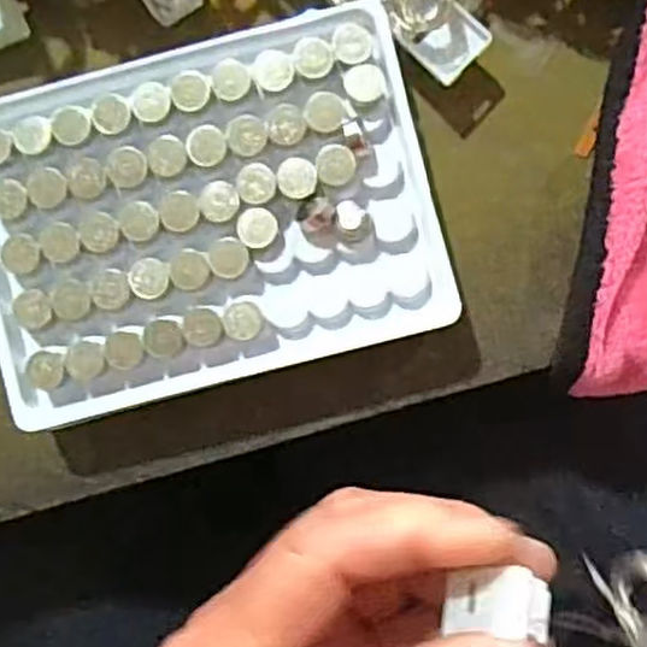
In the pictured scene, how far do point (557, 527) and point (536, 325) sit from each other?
0.087 meters

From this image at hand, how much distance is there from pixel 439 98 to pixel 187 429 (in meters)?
0.126

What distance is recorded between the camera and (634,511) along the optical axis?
12.35 inches

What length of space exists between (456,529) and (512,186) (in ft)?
0.353

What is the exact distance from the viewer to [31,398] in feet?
0.857

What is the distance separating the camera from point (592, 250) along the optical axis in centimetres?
24.6

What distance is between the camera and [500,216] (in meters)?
0.262

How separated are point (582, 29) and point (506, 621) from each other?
0.569ft

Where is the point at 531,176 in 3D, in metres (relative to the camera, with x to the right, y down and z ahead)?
(0.064, -0.045, 0.262)

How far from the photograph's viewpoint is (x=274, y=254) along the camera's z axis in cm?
25.0

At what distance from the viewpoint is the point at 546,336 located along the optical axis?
261mm

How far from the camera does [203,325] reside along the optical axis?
249 millimetres

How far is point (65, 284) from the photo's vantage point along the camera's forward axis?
0.851 ft

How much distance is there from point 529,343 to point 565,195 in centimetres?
4.6

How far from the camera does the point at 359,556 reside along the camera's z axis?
0.210 metres

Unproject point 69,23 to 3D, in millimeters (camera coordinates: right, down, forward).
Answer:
(-77, -93, 282)

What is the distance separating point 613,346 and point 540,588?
0.076 meters

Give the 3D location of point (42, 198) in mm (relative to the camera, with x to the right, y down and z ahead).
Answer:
(-77, -35, 255)
